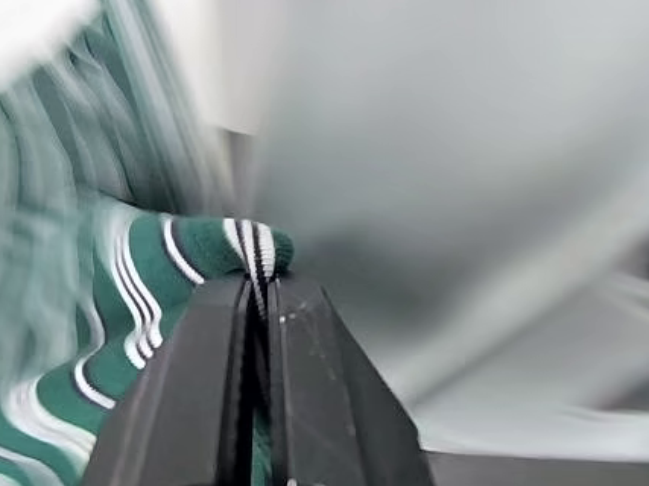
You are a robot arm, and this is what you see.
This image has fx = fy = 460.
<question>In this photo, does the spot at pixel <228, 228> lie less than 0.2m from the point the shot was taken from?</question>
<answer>yes</answer>
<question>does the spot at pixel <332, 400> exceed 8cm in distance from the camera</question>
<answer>no</answer>
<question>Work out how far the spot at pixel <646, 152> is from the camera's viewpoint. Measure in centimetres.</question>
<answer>about 13.5cm</answer>
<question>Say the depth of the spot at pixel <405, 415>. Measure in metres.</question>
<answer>about 0.061m</answer>
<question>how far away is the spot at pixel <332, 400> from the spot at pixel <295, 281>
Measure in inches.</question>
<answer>about 1.0in</answer>
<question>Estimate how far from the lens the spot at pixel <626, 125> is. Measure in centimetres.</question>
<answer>about 13.4cm</answer>
